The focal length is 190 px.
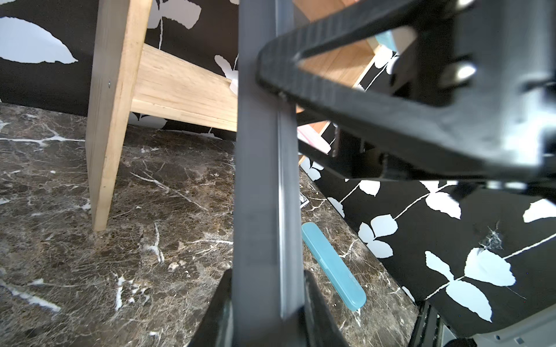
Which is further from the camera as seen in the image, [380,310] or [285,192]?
[380,310]

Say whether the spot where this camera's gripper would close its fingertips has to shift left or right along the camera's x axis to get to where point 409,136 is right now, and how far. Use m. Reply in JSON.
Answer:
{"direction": "right", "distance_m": 0.041}

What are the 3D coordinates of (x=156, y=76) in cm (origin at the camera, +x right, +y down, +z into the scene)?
(-15.8, -11.7, 26.4)

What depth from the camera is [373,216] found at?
2.496 ft

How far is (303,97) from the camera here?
69 millimetres

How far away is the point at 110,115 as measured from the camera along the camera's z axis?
7.98 inches

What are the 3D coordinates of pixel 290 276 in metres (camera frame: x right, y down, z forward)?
(0.006, 0.033, 0.064)

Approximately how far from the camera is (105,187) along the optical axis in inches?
9.69

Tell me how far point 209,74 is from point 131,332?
1.318 feet

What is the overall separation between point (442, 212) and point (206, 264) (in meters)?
0.716

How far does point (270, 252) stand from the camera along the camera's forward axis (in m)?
0.064

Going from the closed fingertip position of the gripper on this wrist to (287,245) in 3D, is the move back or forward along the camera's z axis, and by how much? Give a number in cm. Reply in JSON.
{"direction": "back", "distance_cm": 3.0}

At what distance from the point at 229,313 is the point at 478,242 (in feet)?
2.636

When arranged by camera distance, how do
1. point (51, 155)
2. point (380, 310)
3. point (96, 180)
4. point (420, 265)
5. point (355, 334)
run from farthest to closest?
point (420, 265)
point (380, 310)
point (51, 155)
point (96, 180)
point (355, 334)

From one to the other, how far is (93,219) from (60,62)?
0.328m

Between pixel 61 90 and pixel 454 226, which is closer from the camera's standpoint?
pixel 61 90

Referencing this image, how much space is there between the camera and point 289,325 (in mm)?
61

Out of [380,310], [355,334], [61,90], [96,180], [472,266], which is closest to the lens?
[355,334]

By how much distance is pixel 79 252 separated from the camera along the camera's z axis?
0.259 meters

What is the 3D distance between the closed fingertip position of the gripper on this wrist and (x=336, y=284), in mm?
441

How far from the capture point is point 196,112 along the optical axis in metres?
0.254

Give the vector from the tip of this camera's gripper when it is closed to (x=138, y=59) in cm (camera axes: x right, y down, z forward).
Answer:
(-12.4, -14.4, 8.4)

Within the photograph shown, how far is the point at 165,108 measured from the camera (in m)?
0.224

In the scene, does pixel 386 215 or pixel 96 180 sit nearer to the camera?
pixel 96 180

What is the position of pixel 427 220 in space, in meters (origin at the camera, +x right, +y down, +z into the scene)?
(0.514, 0.161, 0.647)

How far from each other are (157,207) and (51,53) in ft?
1.122

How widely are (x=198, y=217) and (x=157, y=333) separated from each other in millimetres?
185
